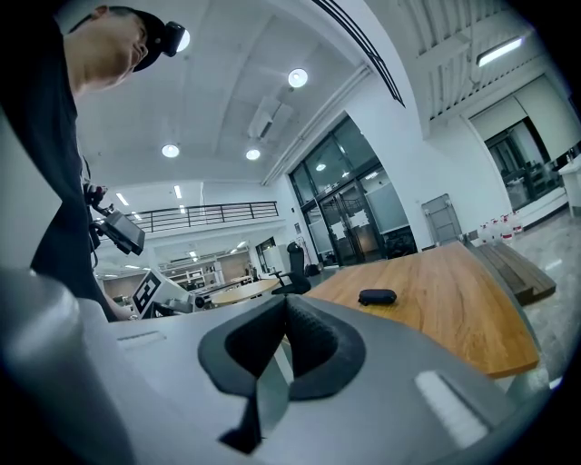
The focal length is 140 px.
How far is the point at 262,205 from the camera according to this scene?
509.5cm

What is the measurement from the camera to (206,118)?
8.788ft

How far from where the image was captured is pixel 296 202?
4995mm

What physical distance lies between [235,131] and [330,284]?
176.74 inches

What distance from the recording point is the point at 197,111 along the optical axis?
2.380m

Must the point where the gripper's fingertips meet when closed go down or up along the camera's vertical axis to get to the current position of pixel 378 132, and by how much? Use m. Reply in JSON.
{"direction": "up", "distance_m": 2.234}

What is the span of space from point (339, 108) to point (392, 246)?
386.9 cm

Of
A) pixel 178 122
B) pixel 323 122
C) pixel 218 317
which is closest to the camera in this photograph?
pixel 218 317

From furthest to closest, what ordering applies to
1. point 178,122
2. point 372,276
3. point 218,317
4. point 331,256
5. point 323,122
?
point 331,256 > point 323,122 > point 178,122 > point 372,276 > point 218,317

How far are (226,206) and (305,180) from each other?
114.95 inches

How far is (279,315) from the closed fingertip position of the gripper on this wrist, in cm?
2.1

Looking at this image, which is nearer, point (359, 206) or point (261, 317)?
point (261, 317)

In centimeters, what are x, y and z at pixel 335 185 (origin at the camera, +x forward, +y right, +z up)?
(396.2, 142.1, 123.8)

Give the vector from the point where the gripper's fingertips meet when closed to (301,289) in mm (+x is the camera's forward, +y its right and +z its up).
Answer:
(1658, 186, -803)

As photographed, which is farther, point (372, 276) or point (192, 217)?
point (192, 217)

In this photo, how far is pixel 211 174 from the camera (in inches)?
159.82

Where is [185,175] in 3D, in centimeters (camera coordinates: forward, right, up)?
(354.0, -320.2, 157.5)

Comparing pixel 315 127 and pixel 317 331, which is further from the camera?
pixel 315 127

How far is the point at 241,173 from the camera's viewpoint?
4796 millimetres

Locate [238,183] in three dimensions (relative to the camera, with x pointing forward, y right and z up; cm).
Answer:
(484.4, -188.5, 162.5)

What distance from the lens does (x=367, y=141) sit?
2984 millimetres

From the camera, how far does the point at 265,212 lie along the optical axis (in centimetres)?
506.2

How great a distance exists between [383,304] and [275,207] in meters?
5.154

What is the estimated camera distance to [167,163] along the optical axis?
10.064 feet

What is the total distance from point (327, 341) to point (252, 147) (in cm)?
510.4

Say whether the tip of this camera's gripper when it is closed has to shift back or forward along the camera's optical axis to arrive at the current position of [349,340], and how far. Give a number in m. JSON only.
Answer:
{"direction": "back", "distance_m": 0.057}

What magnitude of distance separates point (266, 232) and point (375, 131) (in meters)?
4.618
